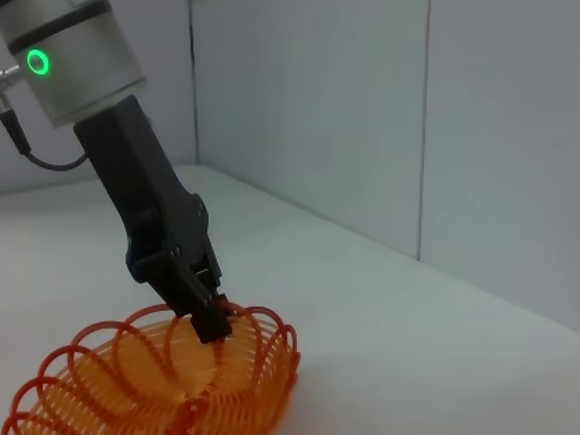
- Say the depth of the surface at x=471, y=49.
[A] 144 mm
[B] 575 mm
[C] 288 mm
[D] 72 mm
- B
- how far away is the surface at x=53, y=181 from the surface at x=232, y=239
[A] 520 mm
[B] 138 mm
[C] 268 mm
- C
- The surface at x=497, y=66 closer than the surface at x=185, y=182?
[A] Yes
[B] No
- A
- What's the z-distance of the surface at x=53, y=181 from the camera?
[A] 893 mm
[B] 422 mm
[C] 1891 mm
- A
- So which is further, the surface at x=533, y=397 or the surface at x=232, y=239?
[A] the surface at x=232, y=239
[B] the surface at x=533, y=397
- A
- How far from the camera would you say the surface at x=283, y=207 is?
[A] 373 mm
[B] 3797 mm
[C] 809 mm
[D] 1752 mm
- C
